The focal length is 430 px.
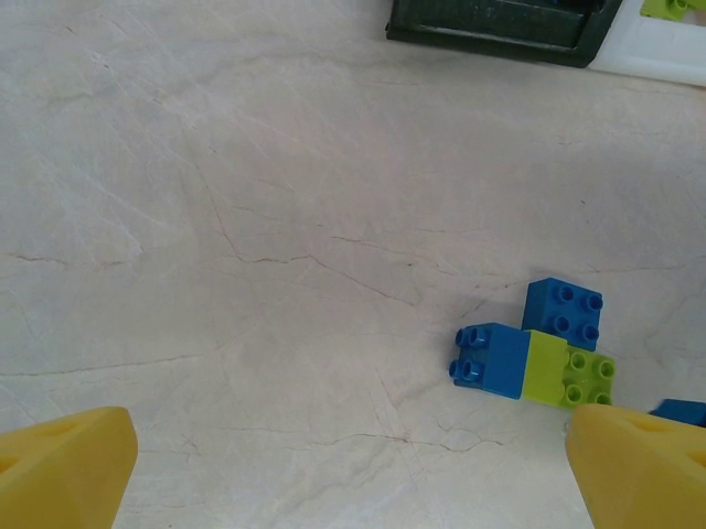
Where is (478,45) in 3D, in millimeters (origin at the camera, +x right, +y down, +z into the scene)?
(72, -121, 236)

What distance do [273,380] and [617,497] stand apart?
15.6cm

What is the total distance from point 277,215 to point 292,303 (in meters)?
0.047

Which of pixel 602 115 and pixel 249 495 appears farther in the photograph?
pixel 602 115

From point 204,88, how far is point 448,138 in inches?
5.46

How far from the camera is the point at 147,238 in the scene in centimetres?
21.2

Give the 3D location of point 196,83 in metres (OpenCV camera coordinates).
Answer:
(-0.081, -0.099, 0.232)

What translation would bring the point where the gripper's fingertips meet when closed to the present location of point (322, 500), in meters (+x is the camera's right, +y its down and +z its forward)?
(-0.012, 0.075, 0.109)

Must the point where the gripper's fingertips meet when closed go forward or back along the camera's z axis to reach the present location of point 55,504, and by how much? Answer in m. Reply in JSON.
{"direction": "back", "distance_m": 0.023}

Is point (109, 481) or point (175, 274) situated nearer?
point (109, 481)

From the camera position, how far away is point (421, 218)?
0.238 metres

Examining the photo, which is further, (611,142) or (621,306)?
(611,142)

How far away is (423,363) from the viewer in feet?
0.729

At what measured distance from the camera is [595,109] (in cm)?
27.3

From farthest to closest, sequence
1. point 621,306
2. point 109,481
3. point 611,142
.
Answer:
point 611,142 > point 621,306 > point 109,481

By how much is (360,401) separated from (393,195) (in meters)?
0.110

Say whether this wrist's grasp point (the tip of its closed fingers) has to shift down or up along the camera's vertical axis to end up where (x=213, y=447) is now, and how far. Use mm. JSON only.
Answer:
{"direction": "down", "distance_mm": 49}

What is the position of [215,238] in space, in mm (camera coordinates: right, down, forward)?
(-66, -14, 217)

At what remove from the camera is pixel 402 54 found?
25.8 cm

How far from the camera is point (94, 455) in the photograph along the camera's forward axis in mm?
80

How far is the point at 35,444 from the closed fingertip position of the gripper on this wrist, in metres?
0.057

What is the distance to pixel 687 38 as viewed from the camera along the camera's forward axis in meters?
0.242

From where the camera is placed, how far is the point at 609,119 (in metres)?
0.274

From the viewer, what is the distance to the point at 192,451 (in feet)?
0.644

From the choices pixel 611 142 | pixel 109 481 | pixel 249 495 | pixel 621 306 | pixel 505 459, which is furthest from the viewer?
pixel 611 142

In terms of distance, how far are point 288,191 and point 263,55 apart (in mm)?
82

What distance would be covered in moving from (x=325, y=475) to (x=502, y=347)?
0.102 m
